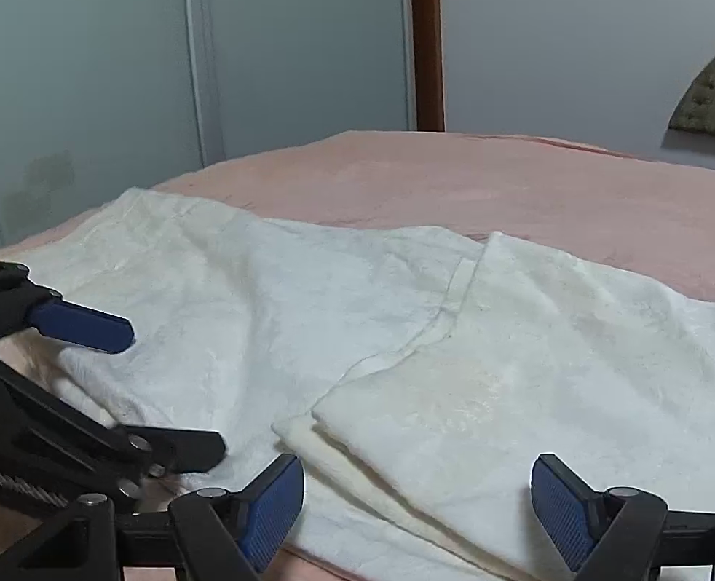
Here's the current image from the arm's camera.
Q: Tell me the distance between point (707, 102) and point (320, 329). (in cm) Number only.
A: 141.3
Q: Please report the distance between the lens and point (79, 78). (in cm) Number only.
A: 85.8
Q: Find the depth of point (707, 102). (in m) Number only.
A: 1.167
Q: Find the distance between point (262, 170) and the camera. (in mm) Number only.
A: 666
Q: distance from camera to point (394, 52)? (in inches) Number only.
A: 62.6
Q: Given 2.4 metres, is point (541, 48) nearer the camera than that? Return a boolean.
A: true
